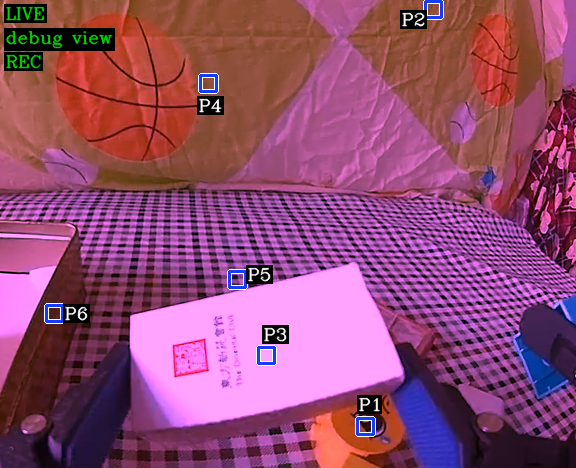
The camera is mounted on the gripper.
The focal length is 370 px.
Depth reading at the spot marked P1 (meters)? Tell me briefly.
The camera is 0.151 m from the spot marked P1.
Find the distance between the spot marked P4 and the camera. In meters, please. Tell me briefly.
About 0.365 m.
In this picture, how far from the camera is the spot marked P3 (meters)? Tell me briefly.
0.095 m or so.
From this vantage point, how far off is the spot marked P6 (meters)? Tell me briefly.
I'd estimate 0.170 m.
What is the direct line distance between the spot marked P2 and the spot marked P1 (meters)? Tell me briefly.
About 0.513 m.
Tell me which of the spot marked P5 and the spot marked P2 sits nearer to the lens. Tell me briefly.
Going with the spot marked P5.
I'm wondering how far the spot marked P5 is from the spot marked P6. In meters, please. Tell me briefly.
0.154 m or so.
